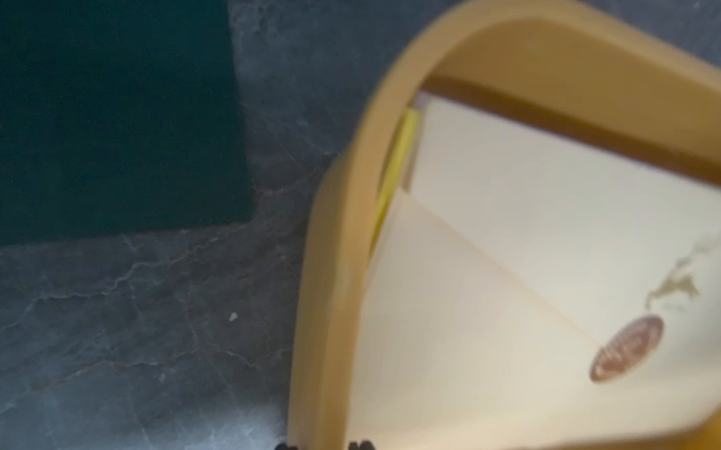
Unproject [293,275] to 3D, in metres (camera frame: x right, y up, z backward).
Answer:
(-0.024, -0.017, -0.122)

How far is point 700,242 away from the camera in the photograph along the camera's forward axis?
0.142 metres

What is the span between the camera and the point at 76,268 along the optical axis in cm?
9.3

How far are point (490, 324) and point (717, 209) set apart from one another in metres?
0.092

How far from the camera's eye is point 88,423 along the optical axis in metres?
0.091

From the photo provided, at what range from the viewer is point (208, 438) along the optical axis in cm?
10.6

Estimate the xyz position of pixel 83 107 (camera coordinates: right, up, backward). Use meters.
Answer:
(-0.081, 0.032, -0.096)

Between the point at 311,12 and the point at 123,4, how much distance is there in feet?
0.198

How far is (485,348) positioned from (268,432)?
8.1 cm

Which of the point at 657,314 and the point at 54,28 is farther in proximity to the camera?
the point at 657,314

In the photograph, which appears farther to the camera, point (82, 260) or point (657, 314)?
point (657, 314)

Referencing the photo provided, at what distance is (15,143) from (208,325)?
7.2 centimetres

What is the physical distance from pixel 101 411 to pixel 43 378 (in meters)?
0.018

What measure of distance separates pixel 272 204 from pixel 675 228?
140 millimetres

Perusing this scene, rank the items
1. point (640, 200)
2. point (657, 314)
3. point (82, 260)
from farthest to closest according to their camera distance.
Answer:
point (657, 314) → point (640, 200) → point (82, 260)

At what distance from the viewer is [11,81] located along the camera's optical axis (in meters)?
0.089

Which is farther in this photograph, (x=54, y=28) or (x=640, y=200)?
(x=640, y=200)

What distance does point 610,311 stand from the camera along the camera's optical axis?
5.36 inches

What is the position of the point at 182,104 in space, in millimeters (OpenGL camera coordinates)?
(-57, 36, -109)

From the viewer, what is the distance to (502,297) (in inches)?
4.60

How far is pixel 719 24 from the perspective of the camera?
245 millimetres

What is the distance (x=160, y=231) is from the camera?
0.341 feet

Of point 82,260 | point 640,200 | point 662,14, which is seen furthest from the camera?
point 662,14
